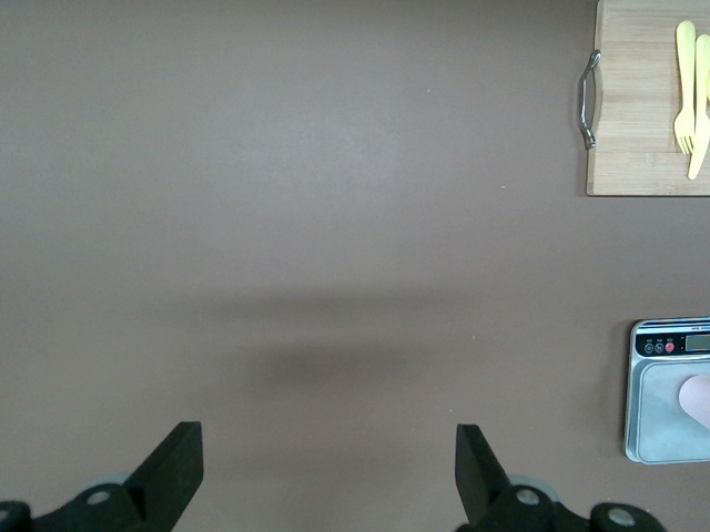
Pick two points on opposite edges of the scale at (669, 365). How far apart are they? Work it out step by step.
True size: about 19.7 cm
Edges: (667, 319), (667, 462)
Size in the image = 462 - 319 = 143 px
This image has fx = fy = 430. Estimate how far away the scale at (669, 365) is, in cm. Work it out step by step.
Depth = focal length * true size / size in the image = 430 * 19.7 / 143 = 59.2 cm
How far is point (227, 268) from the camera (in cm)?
54.2
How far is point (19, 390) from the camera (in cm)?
54.4
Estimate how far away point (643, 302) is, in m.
0.584
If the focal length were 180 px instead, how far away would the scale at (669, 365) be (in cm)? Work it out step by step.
Depth = focal length * true size / size in the image = 180 * 19.7 / 143 = 24.8 cm
